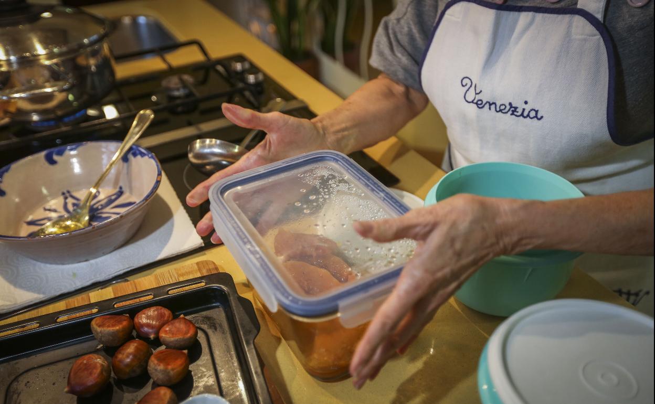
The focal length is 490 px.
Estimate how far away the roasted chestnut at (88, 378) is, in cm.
54.8
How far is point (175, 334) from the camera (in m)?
0.592
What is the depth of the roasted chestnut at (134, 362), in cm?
56.7
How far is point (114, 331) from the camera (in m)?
0.596
